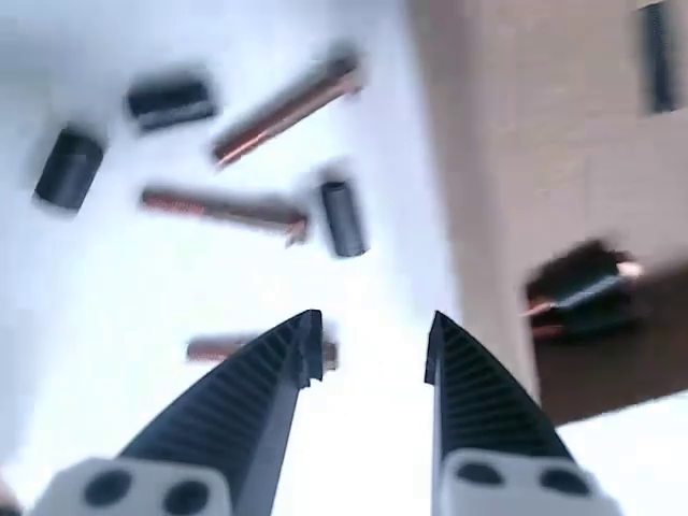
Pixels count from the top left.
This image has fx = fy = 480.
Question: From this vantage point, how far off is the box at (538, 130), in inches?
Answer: Estimated at 9.1 inches.

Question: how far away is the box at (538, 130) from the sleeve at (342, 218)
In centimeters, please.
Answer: ~10.4 centimeters

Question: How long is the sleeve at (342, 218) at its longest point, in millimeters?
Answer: It measures roughly 36 millimeters.

